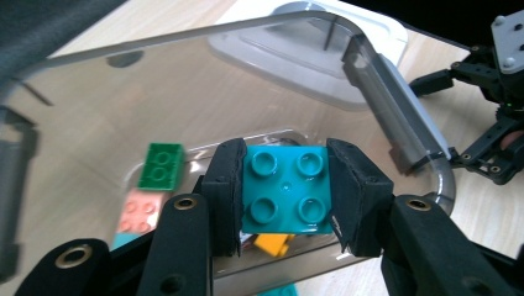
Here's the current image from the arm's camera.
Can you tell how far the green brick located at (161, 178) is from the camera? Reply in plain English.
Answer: Seen from the camera, the green brick located at (161, 178) lies at a depth of 0.245 metres.
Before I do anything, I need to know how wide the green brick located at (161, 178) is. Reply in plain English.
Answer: The green brick located at (161, 178) is roughly 0.034 metres across.
